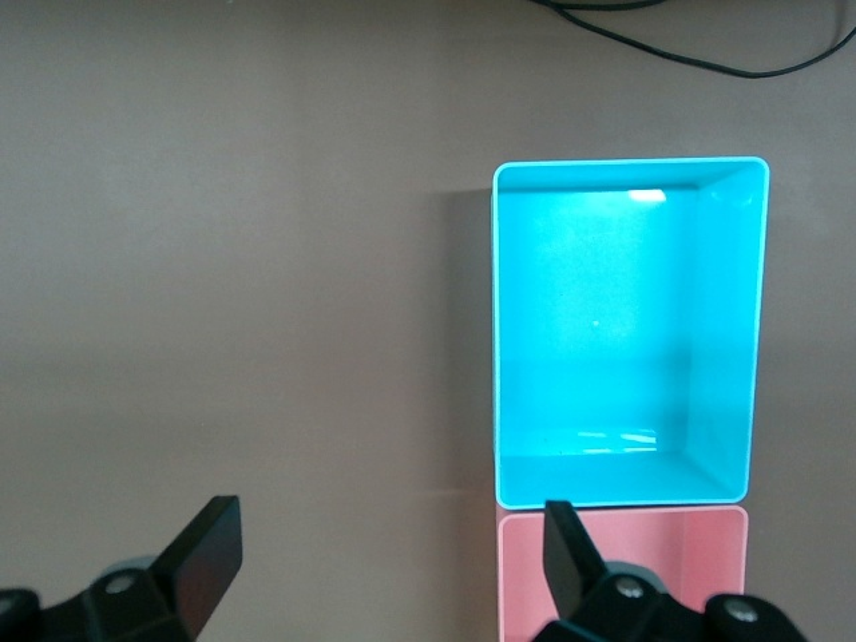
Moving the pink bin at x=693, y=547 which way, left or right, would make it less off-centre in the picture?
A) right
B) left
B)
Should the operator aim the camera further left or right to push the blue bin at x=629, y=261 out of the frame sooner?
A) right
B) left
B)
